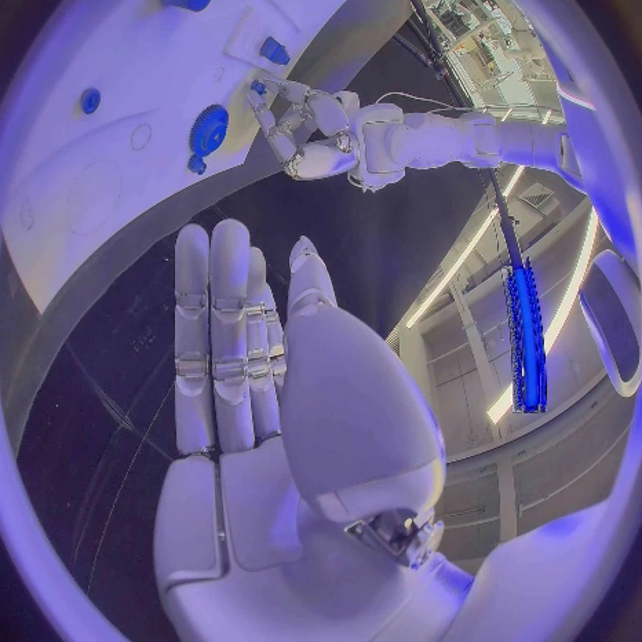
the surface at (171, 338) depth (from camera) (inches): 23
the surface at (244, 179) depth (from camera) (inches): 16
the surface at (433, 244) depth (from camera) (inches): 40
